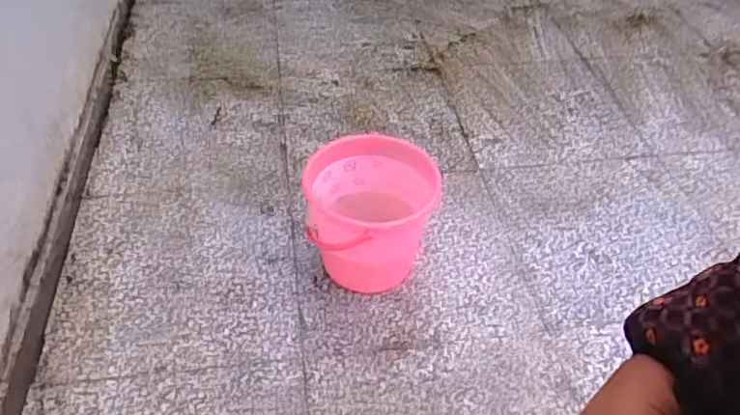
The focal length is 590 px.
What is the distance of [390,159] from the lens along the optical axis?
5.070ft

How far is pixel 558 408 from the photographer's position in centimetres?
131.4

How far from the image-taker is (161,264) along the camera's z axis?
1.553 meters

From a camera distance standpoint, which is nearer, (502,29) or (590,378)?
(590,378)

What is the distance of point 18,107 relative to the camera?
138.0cm

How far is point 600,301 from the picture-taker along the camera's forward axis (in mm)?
1531

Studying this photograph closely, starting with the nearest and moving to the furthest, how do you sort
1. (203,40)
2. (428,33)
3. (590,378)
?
(590,378) → (203,40) → (428,33)

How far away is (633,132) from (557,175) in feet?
1.309

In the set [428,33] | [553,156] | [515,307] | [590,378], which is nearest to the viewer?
[590,378]

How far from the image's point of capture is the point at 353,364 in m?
1.373

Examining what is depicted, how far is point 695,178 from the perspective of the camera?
189.5cm

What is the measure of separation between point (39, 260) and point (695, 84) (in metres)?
2.350

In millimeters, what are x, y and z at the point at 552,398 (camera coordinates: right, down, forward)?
(408, 428, 1331)

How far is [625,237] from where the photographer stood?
1699 mm

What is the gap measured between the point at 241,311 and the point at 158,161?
634mm

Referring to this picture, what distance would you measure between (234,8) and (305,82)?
0.650 m

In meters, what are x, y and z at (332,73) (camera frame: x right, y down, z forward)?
(-0.141, -0.507, 2.248)

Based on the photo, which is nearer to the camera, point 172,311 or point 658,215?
point 172,311

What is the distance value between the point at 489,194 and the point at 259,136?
0.770 meters

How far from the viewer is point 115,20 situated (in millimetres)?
2189

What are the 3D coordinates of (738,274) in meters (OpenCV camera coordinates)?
(0.230, 0.042, 0.371)

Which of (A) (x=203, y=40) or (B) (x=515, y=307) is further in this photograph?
(A) (x=203, y=40)

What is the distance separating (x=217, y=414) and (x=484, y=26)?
2066mm
